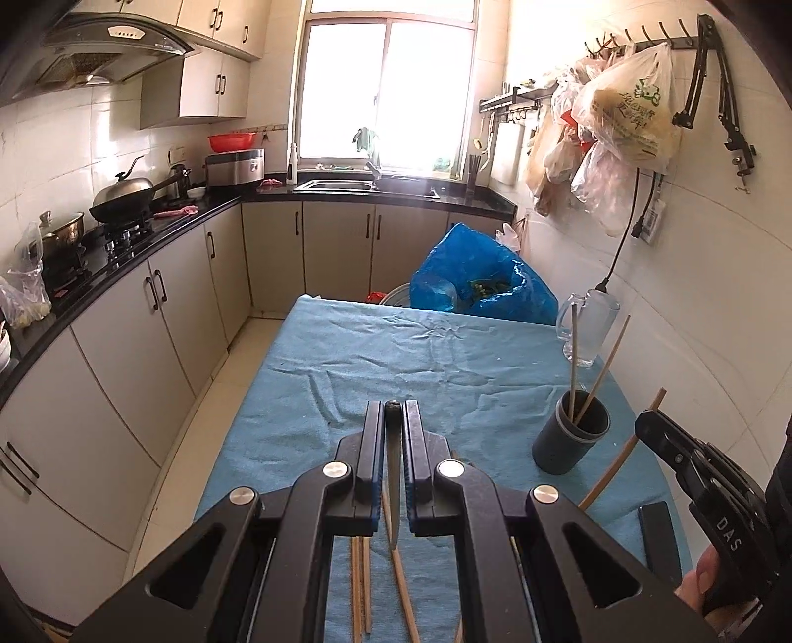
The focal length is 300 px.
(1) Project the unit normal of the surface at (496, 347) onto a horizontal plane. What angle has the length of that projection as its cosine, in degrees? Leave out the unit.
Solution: 90
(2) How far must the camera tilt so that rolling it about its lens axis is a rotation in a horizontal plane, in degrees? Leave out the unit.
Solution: 56
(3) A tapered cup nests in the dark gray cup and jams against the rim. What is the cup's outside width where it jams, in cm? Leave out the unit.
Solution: 7.1
